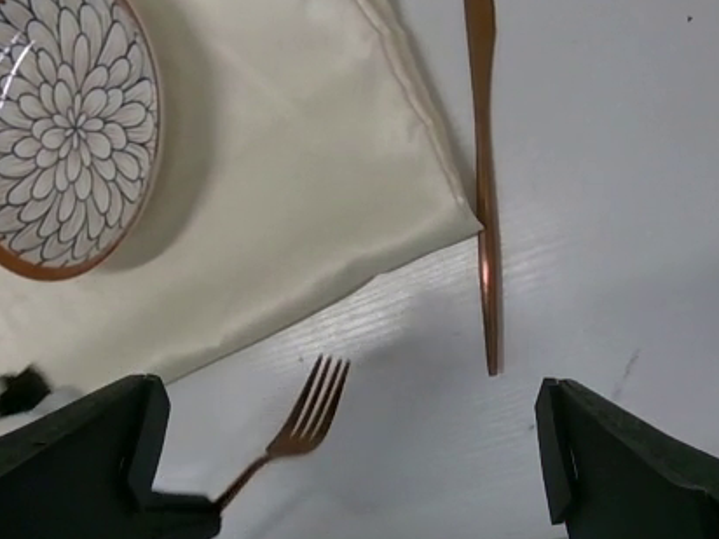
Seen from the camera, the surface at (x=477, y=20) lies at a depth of 35.5 cm.
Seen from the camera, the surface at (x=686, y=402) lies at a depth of 32.0 cm.
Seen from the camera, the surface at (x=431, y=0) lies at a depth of 36.5 cm.
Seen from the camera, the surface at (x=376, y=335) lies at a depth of 39.0 cm.
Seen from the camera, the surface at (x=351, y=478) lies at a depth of 40.3 cm.
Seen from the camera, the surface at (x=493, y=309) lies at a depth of 35.8 cm.
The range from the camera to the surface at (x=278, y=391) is 42.1 cm.
